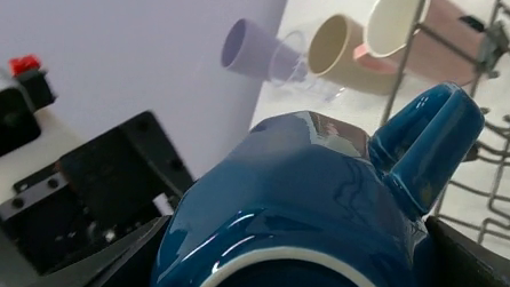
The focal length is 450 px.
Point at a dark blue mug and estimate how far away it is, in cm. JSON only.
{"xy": [291, 284], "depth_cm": 8.6}
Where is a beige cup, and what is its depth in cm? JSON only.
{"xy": [340, 34], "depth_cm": 53.9}
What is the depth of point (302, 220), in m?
0.088
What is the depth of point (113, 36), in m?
0.767
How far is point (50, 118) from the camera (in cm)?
25.9
